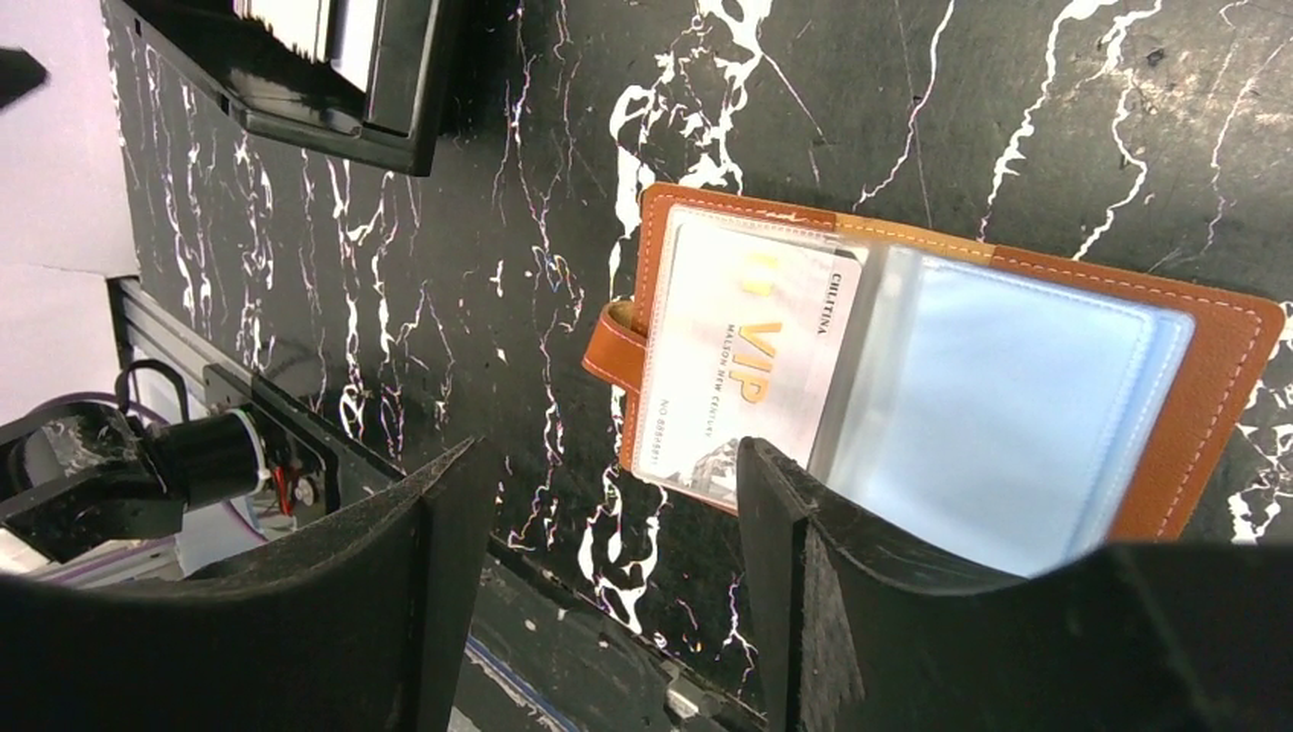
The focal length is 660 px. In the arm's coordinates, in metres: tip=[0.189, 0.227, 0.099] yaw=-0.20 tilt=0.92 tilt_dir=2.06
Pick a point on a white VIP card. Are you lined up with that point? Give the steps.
White VIP card: pixel (747, 366)
Where the gripper would land, going straight down: (764, 393)
Gap right in the picture ≈ -0.005 m
Gap up in the picture ≈ 0.008 m
Picture right, in the arm's axes = (cos(yaw), sin(yaw)) = (cos(-0.20), sin(-0.20)) = (0.980, -0.199)
Picture up, in the arm's axes = (-sin(yaw), cos(yaw)) = (0.199, 0.980)
Move = gap right × picture right + gap up × picture up = -0.005 × (0.980, -0.199) + 0.008 × (0.199, 0.980) = (-0.003, 0.009) m
Goal = tip + move = (0.189, 0.227) + (-0.003, 0.009) = (0.186, 0.236) m
Length of the move = √((-0.003)² + 0.009²) = 0.009 m
Lined up (within 0.02 m)? 0.009 < 0.02, so yes
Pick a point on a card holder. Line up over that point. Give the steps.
Card holder: pixel (1220, 366)
Where the gripper would land, going straight down: (764, 393)
Gap right in the picture ≈ 0.105 m
Gap up in the picture ≈ 0.020 m
Picture right, in the arm's axes = (cos(yaw), sin(yaw)) = (cos(-0.20), sin(-0.20)) = (0.980, -0.199)
Picture up, in the arm's axes = (-sin(yaw), cos(yaw)) = (0.199, 0.980)
Move = gap right × picture right + gap up × picture up = 0.105 × (0.980, -0.199) + 0.020 × (0.199, 0.980) = (0.107, -0.001) m
Goal = tip + move = (0.189, 0.227) + (0.107, -0.001) = (0.296, 0.226) m
Length of the move = √(0.107² + (-0.001)²) = 0.107 m
Lined up already (within 0.02 m)? 0.107 ≥ 0.02, so no
